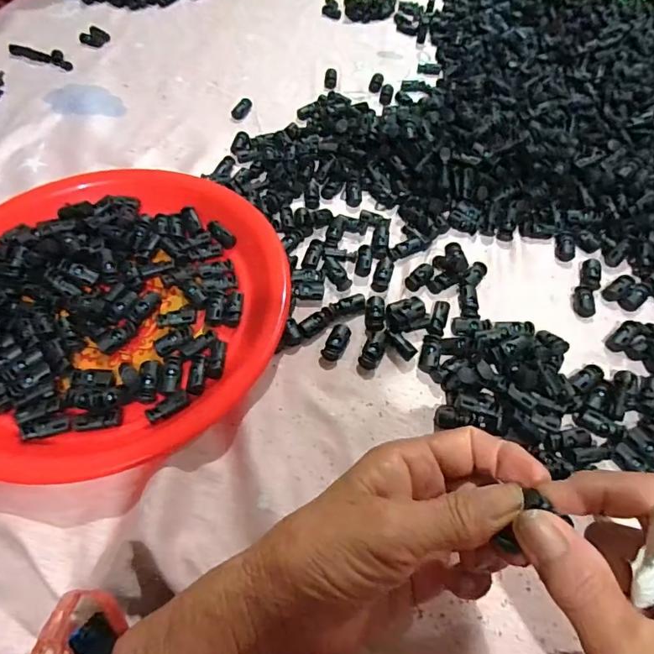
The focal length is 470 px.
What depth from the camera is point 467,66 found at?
0.530m

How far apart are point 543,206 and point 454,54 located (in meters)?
0.254

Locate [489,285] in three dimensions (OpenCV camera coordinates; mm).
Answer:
(129, -33, 381)

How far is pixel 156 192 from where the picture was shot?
40.4 centimetres

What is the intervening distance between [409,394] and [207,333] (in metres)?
0.147

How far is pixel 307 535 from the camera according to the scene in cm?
19.3

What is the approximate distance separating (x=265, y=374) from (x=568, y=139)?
1.218ft

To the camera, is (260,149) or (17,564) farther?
(260,149)

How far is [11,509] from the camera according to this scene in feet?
0.869

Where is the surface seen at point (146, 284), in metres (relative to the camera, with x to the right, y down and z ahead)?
(-0.136, -0.032, 0.354)

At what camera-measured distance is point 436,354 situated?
1.094 ft

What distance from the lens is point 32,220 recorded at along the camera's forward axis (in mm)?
373

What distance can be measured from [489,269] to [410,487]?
0.231 metres

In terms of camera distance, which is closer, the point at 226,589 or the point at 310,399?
the point at 226,589

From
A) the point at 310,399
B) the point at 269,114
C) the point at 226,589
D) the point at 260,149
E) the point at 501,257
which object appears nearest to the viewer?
the point at 226,589

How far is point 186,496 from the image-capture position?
27.2 cm

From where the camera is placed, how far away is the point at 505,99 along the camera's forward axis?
48.2cm

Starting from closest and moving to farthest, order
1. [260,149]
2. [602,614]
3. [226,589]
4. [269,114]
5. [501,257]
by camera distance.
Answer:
[602,614]
[226,589]
[501,257]
[260,149]
[269,114]

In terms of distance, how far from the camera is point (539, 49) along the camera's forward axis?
56.5 centimetres

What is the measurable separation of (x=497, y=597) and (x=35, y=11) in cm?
79.4

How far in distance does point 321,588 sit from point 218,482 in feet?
0.382

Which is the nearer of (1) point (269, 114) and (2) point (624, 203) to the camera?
(2) point (624, 203)

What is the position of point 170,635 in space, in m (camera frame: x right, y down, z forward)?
(-0.064, 0.126, 0.193)
